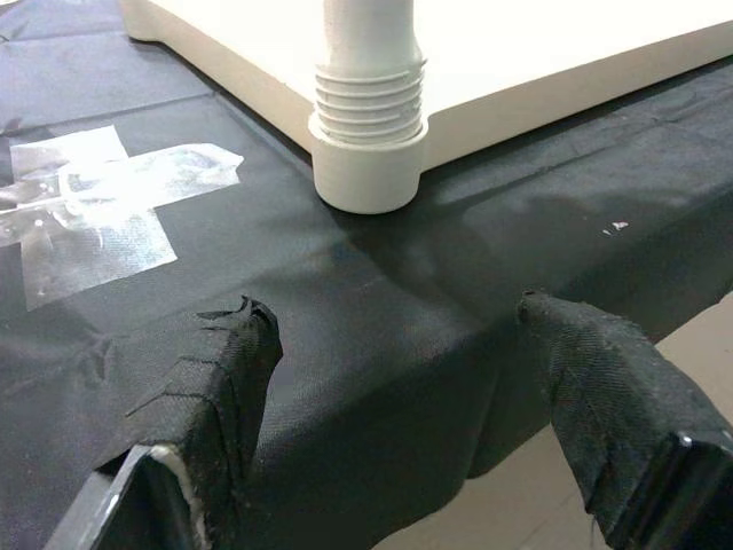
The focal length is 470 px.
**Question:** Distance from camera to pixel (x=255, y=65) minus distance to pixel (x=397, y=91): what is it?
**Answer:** 10.3 cm.

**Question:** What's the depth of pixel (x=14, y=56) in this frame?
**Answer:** 38.5 cm.

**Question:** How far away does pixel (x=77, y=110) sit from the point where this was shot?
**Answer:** 30.3 cm.

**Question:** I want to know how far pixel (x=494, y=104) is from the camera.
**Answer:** 25.2 cm.

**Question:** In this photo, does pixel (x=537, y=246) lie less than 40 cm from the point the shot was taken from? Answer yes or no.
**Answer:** Yes.

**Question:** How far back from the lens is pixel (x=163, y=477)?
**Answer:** 6.0 cm.

